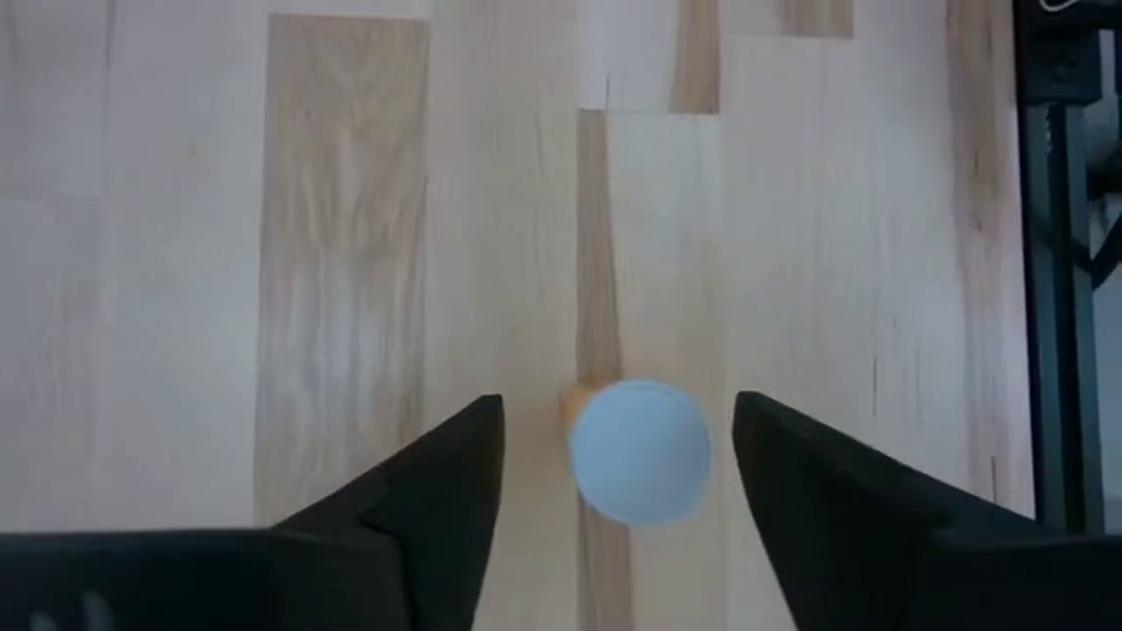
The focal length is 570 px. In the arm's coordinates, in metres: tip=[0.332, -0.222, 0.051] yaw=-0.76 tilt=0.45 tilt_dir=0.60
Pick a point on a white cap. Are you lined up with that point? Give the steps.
White cap: at (644, 454)
Where the gripper would land: (619, 419)
Gap right in the picture: about 0.003 m
Gap up in the picture: about -0.006 m
Picture right, in the arm's axes = (cos(yaw), sin(yaw)) = (cos(-0.76), sin(-0.76)) = (0.725, -0.689)
Picture up, in the arm's axes = (-sin(yaw), cos(yaw)) = (0.689, 0.725)
Move = gap right * picture right + gap up * picture up = 0.003 * (0.725, -0.689) + (-0.006) * (0.689, 0.725) = (-0.002, -0.006) m
Goal = tip + move = (0.332, -0.222) + (-0.002, -0.006) = (0.330, -0.228) m
Length of the move = sqrt((-0.002)^2 + (-0.006)^2) = 0.006 m
Lined up (within 0.02 m)? 0.006 < 0.02, so yes
